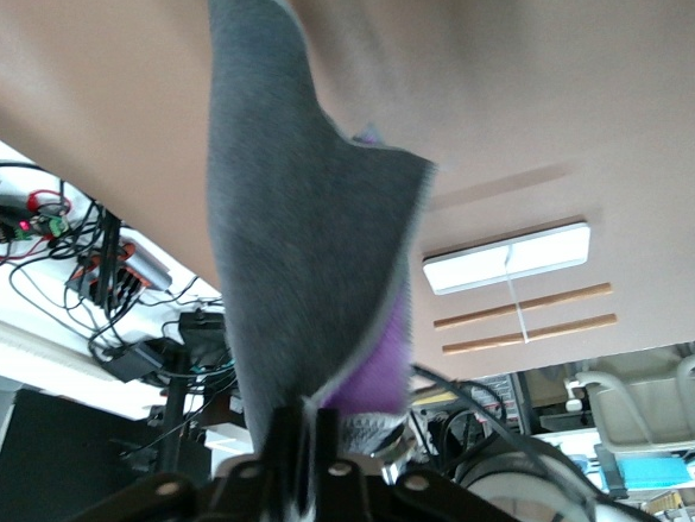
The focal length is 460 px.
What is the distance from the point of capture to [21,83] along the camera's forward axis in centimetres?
41.0

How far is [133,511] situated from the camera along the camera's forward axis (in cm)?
9.9

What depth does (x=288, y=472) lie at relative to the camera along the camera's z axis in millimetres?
127

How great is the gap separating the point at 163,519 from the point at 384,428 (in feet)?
0.278

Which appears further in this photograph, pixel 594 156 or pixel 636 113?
pixel 594 156

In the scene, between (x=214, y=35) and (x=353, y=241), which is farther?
(x=214, y=35)

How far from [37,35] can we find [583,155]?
549 mm

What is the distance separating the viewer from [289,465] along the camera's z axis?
0.130 metres

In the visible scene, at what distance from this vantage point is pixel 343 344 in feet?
0.558

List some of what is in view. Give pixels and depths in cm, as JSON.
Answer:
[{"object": "towel", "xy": [301, 238], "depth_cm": 19.1}]

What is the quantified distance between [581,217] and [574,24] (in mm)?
287

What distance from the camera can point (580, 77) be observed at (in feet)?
1.440

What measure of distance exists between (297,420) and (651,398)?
6.162ft

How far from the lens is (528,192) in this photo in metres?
0.569

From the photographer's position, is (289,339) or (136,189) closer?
(289,339)

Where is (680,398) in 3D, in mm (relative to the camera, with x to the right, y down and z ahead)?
(1150, 477, 1597)

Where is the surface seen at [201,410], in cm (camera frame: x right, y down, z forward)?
(-33.8, 34.6, 104.9)

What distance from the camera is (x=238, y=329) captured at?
0.583ft
